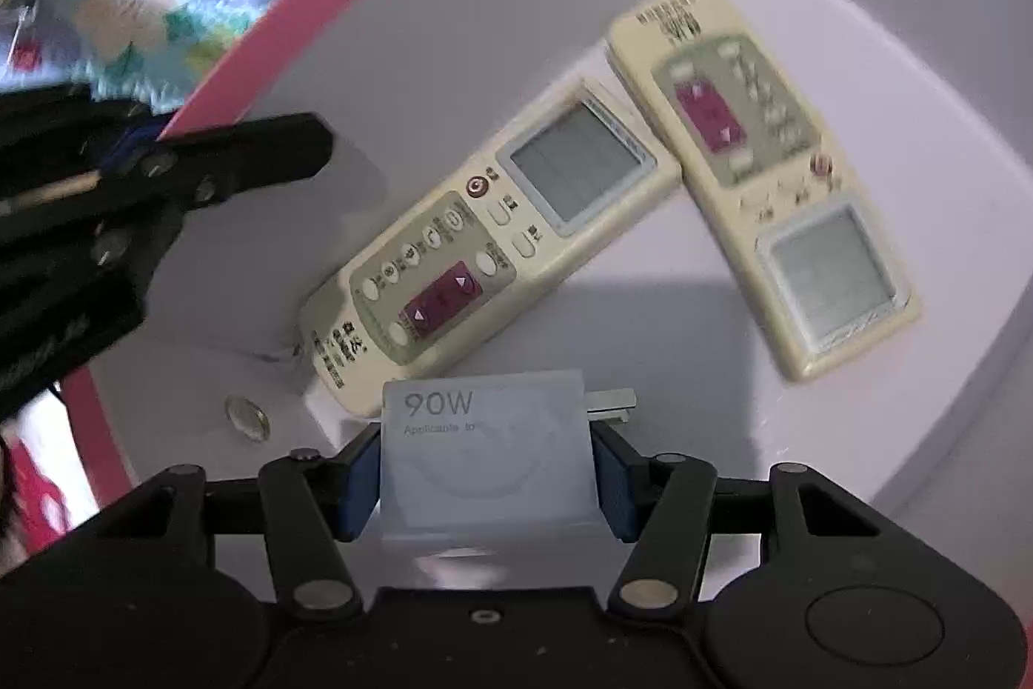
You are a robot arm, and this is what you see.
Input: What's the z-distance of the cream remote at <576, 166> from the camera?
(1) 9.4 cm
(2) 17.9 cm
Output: (2)
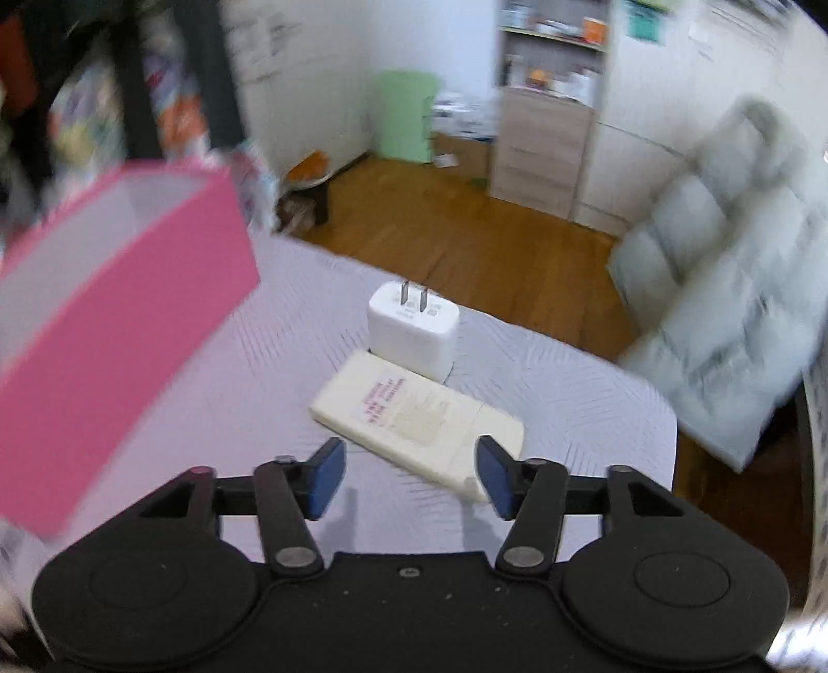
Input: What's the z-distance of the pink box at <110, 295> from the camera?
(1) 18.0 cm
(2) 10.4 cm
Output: (1)
